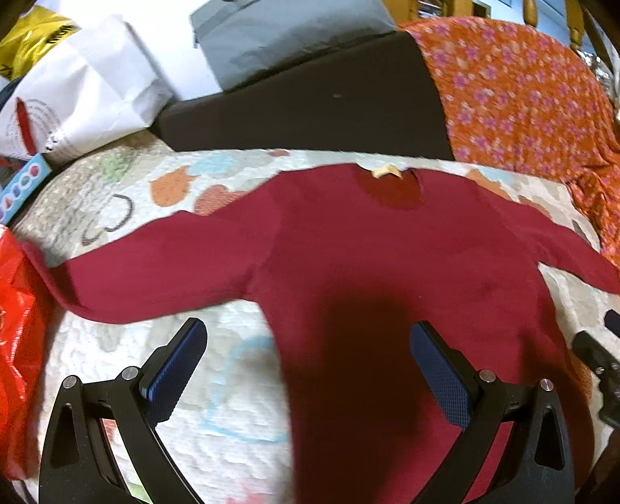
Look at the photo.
Tell me how far into the scene the point at (414, 87) sits, measured from the camera. Answer in cm. Digits only.
=> 32.6
distance camera the point at (442, 278)
Answer in cm. Digits only.
=> 21.7
Depth of the point at (176, 140) from the viewer in cm? Digits only.
=> 42.9
How far does the point at (310, 460) lie from the point of view of this shot in cm? Digits only.
=> 13.7
What is the distance between the camera and the point at (419, 399) in cm? Digits only.
=> 15.3
